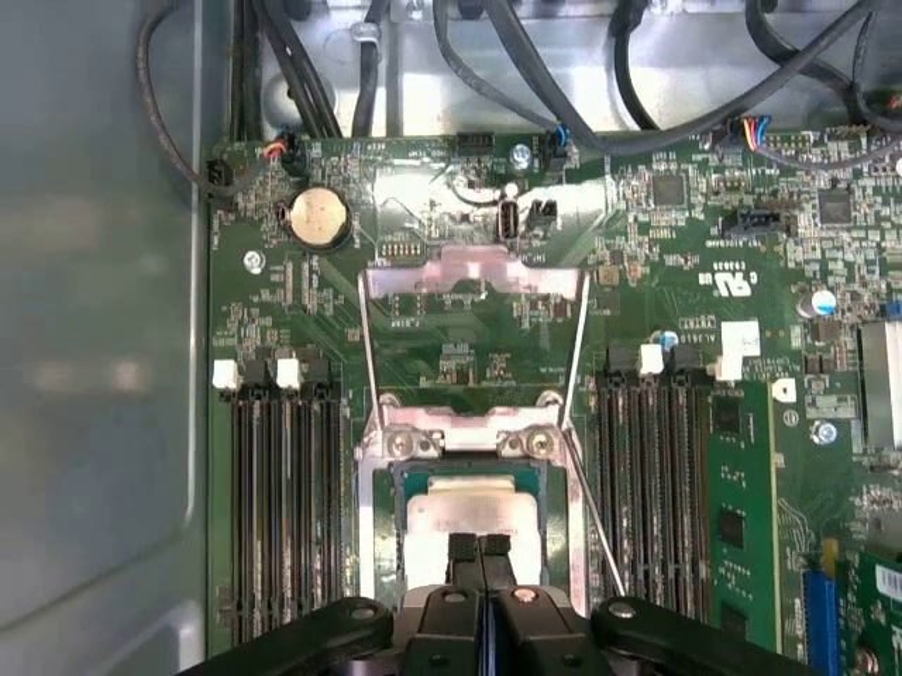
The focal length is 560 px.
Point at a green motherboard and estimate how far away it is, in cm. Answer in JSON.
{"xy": [448, 313], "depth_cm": 19.4}
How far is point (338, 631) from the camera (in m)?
0.096
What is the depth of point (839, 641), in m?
0.174
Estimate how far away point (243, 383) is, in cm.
18.4
